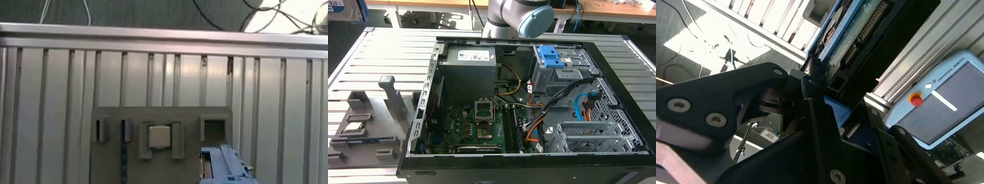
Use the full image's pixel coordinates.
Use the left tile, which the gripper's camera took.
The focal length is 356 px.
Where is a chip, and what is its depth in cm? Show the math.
Location: (158, 136)
Opposite edges: (159, 125), (159, 148)
Size in pixels = 148 - 125 = 23 px
Physical size ≈ 3.3 cm
Depth = focal length * physical size / size in pixels = 356 * 3.3 / 23 = 51.1 cm
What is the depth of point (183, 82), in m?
0.534
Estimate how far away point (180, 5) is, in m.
1.384
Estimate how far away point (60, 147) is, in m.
0.527
